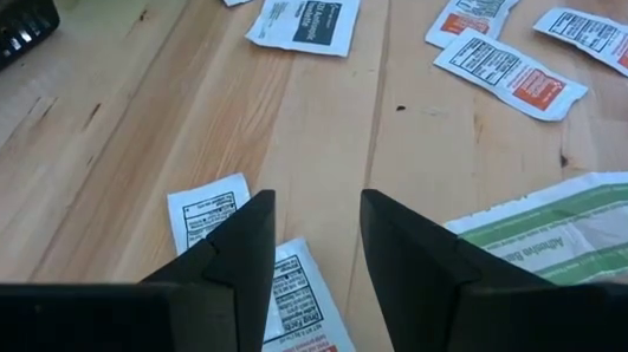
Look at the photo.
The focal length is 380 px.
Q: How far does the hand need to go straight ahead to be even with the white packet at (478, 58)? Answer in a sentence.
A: In the gripper's forward direction, the gap from the tips to the white packet at (478, 58) measures 0.096 meters.
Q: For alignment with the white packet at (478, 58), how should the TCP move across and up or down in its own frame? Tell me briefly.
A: You'd move 0.086 meters right and 0.030 meters up.
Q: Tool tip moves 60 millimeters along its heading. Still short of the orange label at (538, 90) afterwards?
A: yes
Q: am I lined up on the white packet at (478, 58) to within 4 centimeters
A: no
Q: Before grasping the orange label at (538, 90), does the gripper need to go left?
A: no
